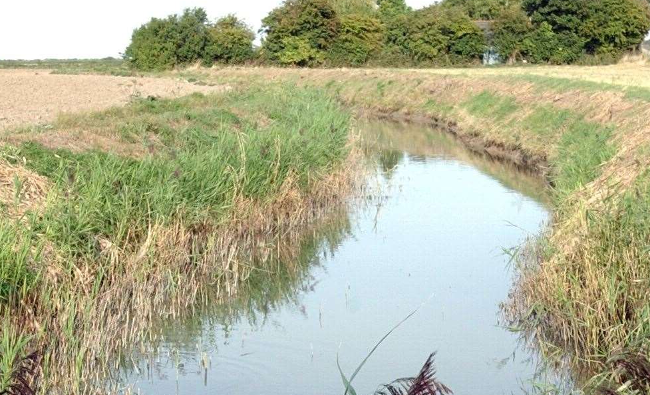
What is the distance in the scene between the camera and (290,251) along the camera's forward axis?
1283 centimetres

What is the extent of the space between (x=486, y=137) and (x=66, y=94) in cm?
1714

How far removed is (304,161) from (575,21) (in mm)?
42947

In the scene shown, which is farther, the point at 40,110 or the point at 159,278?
the point at 40,110

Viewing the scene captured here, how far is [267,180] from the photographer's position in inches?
509

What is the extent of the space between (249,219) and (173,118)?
478 centimetres

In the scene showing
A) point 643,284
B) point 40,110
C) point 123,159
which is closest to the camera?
point 643,284

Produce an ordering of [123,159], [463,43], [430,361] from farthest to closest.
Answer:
[463,43] → [123,159] → [430,361]

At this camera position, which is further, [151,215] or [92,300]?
[151,215]

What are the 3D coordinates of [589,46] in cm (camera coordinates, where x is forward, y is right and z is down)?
(5447, 1509, -861)

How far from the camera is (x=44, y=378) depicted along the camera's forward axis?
6.45m

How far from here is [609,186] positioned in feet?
33.0

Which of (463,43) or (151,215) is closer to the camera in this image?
(151,215)

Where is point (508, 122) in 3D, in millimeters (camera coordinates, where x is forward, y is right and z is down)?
(24785, 4781, -1967)

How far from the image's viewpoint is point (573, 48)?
176 ft

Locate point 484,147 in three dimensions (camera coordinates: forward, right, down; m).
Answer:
(24.57, 4.12, -1.28)

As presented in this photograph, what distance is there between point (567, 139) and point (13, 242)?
13.5 meters

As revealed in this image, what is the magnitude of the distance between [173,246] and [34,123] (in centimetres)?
1024

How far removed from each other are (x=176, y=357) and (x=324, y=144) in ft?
25.0

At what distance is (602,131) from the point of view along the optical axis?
1785 centimetres

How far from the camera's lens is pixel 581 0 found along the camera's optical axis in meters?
54.3

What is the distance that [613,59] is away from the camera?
175 feet

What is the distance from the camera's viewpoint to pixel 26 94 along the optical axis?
34.8 m
